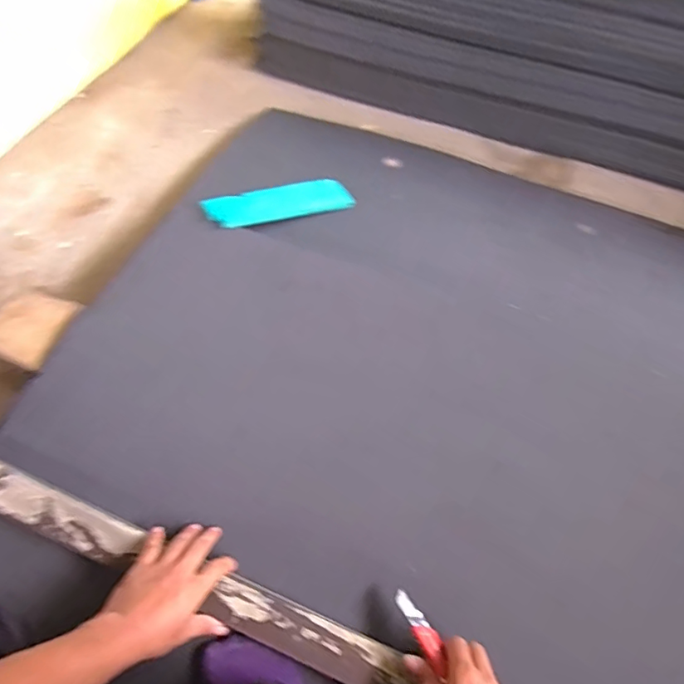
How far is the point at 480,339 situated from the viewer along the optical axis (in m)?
0.99

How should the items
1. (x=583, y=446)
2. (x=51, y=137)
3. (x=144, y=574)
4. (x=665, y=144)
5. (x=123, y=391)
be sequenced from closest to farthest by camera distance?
(x=144, y=574) → (x=123, y=391) → (x=583, y=446) → (x=51, y=137) → (x=665, y=144)

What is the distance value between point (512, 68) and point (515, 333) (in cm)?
82.1

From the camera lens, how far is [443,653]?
1.855 ft

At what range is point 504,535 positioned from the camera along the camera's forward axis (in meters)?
0.96

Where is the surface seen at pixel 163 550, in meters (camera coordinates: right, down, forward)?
(-0.213, 0.250, 0.612)

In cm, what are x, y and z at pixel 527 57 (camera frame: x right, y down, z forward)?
(48.6, -74.5, 133.9)

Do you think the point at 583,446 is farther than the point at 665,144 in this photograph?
No

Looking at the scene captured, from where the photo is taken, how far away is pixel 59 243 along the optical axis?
3.465ft

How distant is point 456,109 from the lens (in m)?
1.48

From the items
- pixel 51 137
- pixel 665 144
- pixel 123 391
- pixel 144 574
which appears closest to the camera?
pixel 144 574

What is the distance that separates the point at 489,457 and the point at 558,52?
3.465 ft

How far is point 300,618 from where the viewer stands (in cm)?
61.1

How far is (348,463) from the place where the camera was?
100.7 cm

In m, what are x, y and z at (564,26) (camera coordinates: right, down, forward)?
(0.552, -0.780, 1.266)

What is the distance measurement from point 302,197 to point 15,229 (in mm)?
608

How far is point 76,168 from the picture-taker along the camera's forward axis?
1139 millimetres

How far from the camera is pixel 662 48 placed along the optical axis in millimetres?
1229

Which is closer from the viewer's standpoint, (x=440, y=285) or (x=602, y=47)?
(x=440, y=285)

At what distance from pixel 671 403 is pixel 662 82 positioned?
34.65 inches

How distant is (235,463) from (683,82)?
1377 millimetres

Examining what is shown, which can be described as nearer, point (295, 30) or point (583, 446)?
point (583, 446)

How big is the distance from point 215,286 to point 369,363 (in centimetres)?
32.8
